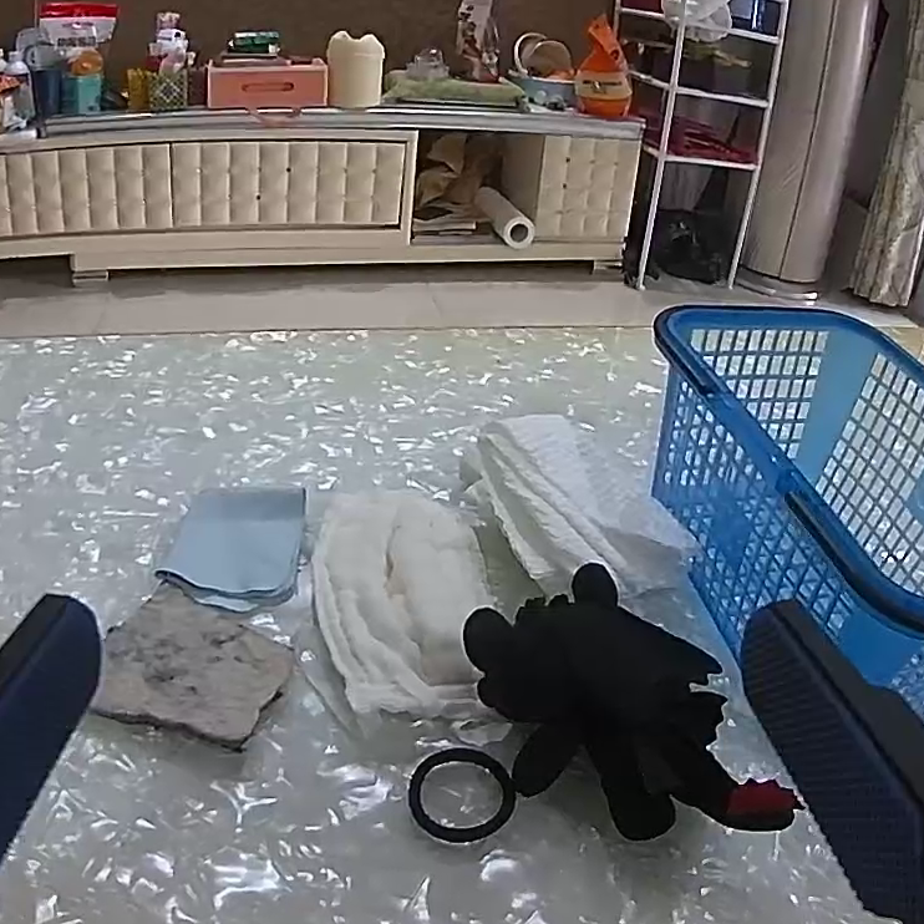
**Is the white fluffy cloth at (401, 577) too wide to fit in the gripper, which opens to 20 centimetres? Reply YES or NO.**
NO

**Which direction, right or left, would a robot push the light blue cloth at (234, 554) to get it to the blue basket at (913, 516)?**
Right

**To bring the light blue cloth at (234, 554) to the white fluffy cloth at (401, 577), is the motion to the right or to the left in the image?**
Right

